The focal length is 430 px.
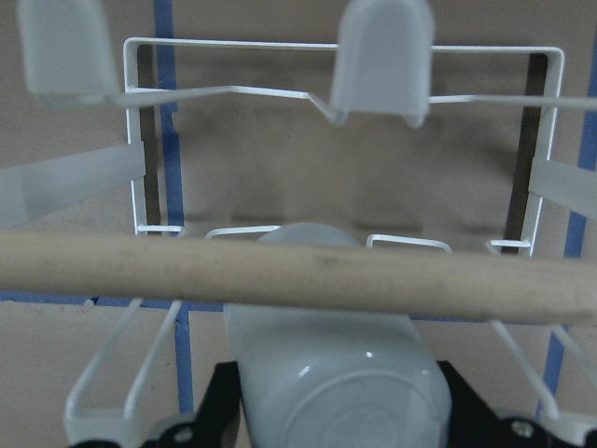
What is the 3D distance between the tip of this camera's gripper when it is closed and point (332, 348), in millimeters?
47

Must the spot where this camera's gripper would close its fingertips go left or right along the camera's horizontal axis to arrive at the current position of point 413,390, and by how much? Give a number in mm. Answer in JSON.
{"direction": "right", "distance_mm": 19}

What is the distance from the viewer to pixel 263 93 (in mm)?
245

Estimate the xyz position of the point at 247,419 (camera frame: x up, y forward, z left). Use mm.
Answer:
(-58, 128, 16)

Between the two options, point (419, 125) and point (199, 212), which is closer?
point (419, 125)

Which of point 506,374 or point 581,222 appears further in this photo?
point 506,374

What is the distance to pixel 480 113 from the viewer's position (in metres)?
0.241

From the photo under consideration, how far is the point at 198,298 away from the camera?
0.283 ft

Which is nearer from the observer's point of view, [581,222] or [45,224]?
[581,222]

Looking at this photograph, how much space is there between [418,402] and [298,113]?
17.2cm

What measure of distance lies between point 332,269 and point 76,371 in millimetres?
283

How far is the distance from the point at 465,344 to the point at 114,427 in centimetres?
22.2

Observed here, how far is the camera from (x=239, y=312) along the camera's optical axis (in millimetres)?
155

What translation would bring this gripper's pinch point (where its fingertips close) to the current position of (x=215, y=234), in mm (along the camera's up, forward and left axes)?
(51, 105, 64)

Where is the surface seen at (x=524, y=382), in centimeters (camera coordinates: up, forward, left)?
(-10.2, 27.9, -14.5)

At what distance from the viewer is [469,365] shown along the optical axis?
278 mm

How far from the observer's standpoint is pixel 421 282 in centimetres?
8.3

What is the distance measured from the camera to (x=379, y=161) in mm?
251

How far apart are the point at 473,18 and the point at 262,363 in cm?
20.8

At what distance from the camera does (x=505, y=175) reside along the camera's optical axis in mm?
248

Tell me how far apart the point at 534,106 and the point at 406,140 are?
71 mm

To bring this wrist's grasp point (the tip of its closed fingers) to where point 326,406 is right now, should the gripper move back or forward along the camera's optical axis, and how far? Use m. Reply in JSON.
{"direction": "back", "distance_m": 0.043}

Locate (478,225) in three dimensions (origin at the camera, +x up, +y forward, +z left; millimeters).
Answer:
(-1, 256, -105)

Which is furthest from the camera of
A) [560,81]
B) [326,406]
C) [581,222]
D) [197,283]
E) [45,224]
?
[45,224]

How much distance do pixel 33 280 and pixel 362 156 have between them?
0.634 ft

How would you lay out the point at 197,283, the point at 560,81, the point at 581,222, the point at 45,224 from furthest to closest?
the point at 45,224 > the point at 581,222 > the point at 560,81 > the point at 197,283

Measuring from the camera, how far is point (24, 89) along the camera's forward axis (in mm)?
252
